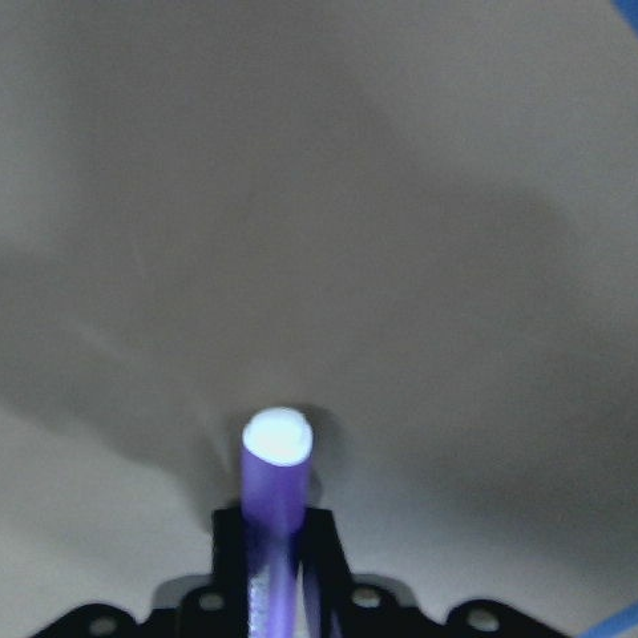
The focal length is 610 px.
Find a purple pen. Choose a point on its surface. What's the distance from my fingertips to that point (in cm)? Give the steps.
Where the fingertips would meet: at (278, 542), depth ≈ 16.0 cm
Purple pen: at (278, 435), depth ≈ 13.6 cm
Forward = object depth − fingertip depth = 13.6 − 16.0 = -2.4 cm
Right of the fingertips ≈ -0.2 cm
Down from the fingertips ≈ -3.3 cm
Distance = √(forward² + right² + down²) = √((-2.4)² + (-0.2)² + (-3.3)²) = 4.1 cm
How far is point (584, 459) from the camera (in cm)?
14.9
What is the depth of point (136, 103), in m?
0.11
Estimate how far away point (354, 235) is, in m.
0.12
